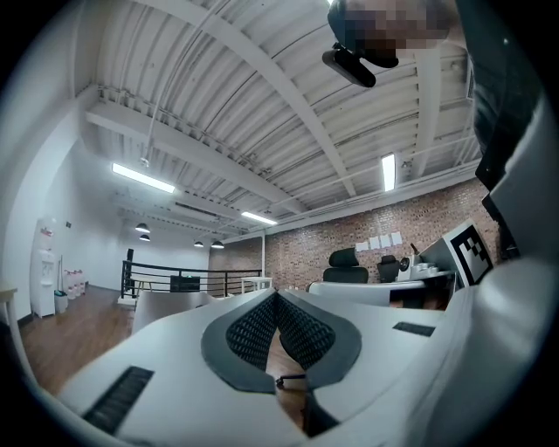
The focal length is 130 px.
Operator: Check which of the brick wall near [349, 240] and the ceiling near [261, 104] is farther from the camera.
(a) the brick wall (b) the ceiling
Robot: a
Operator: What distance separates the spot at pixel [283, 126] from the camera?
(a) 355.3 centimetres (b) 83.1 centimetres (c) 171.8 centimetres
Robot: c
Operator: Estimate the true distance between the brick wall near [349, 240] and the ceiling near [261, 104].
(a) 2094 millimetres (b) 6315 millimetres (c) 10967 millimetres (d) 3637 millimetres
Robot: d
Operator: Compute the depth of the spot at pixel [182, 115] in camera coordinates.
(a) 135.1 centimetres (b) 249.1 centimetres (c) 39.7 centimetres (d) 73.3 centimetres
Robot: a
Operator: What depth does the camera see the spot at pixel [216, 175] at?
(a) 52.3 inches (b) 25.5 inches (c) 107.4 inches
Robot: c
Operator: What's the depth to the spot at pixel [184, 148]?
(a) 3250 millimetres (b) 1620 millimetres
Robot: b
